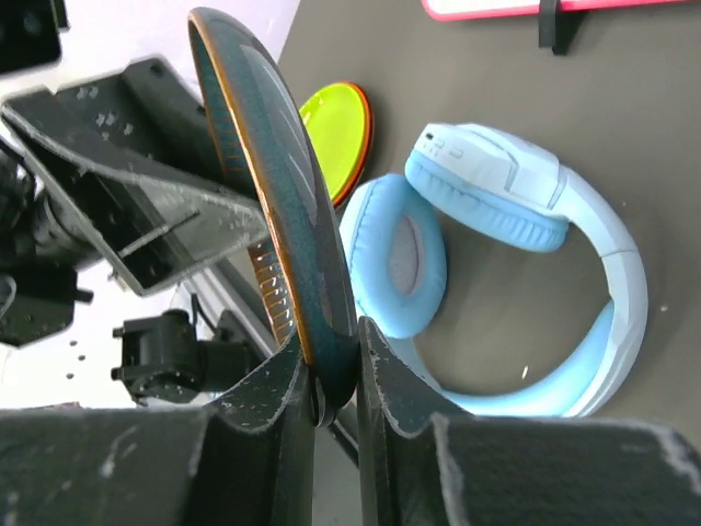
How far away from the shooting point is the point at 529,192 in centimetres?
22.8

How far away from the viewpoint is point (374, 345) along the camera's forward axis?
4.41 inches

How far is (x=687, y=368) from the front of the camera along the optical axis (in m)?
0.223

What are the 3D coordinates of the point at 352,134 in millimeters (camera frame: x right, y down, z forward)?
(2, -137, 445)

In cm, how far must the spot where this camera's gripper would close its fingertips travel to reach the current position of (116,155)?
12.1

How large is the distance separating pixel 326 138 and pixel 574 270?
307mm

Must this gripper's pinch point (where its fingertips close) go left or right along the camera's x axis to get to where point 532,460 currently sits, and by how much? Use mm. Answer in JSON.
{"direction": "right", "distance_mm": 17}

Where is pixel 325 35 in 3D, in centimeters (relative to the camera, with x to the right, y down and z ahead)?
(-3.2, -30.1, 55.6)

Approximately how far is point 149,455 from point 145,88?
0.235m

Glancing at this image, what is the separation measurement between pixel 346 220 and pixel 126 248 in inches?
6.22

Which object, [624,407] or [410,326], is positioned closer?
[624,407]

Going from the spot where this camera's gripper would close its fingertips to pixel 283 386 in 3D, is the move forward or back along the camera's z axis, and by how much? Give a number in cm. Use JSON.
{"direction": "back", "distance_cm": 6.3}

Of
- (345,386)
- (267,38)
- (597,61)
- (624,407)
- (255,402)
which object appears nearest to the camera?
(255,402)

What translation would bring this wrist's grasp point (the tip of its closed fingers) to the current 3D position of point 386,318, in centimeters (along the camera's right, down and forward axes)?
(2.8, 1.6, 14.9)

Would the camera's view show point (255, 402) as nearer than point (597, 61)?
Yes

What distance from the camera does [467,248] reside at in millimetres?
336

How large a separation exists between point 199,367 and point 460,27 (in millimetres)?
428

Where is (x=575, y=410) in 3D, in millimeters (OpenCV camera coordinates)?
(116, 74, 220)

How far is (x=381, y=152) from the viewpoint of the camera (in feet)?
1.418

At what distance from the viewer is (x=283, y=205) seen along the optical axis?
9.1 cm

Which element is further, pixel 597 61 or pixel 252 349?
pixel 252 349

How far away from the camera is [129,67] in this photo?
8.66 inches

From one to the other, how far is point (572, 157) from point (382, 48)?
0.865ft

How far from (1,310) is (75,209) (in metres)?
0.151

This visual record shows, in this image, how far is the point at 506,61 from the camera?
1.113 feet

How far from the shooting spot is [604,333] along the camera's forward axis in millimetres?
215

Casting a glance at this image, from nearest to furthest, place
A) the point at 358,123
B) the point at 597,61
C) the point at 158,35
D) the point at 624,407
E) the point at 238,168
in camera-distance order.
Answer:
1. the point at 238,168
2. the point at 624,407
3. the point at 597,61
4. the point at 358,123
5. the point at 158,35
